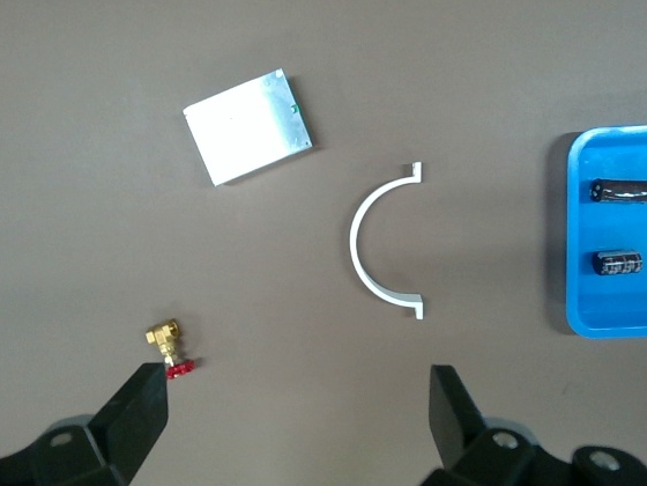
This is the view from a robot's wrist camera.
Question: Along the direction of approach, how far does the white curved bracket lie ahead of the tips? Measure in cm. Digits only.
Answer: 40.6

